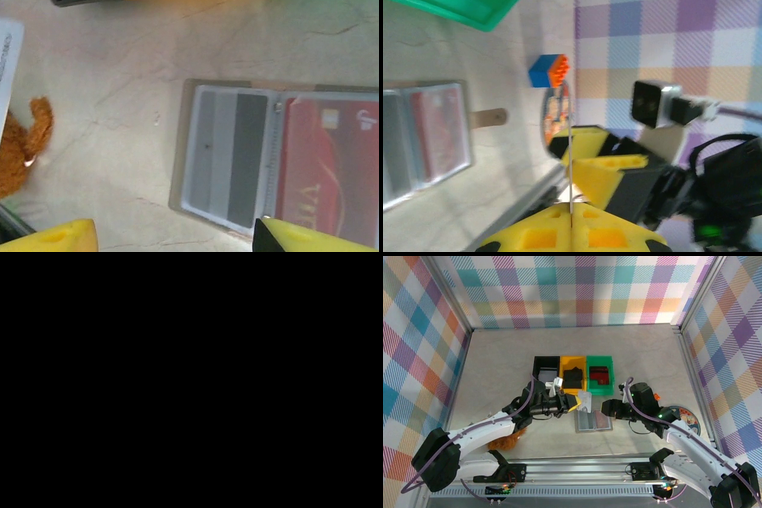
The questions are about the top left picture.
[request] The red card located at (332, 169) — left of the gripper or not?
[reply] no
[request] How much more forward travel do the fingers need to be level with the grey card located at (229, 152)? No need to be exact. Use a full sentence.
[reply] Only counting the approach direction, the grey card located at (229, 152) is forward of the fingertip plane by 12 centimeters.
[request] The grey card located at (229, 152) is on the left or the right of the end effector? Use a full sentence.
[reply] Horizontally, the grey card located at (229, 152) is offset from the gripper to the right.
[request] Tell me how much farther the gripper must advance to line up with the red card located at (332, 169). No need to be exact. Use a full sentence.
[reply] In the gripper's forward direction, the gap from the tips to the red card located at (332, 169) measures 8 centimeters.
